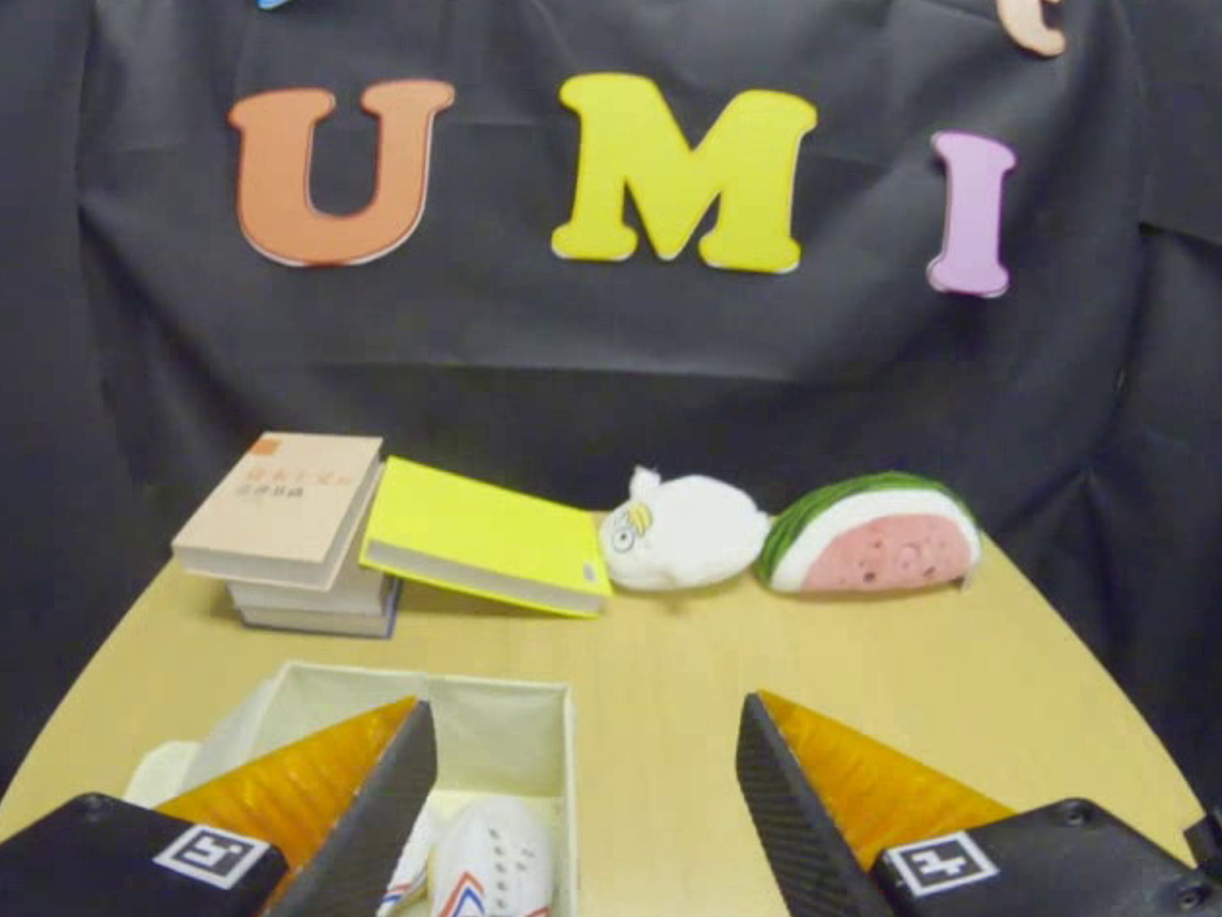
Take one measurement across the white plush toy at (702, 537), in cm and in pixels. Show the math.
Real span ~ 14.4 cm
Edge pixels: (603, 524), (763, 545)
Apparent span = sqrt((763 - 603)**2 + (545 - 524)**2) = 161 px
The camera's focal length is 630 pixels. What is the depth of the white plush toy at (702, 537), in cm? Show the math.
Depth = focal length * real span / apparent span = 630 * 14.4 / 161 = 56.3 cm
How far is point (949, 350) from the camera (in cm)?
81.9
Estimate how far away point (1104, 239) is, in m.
0.67
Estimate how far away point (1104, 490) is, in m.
0.77
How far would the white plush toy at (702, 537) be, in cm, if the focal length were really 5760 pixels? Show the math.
Depth = focal length * real span / apparent span = 5760 * 14.4 / 161 = 515.2 cm
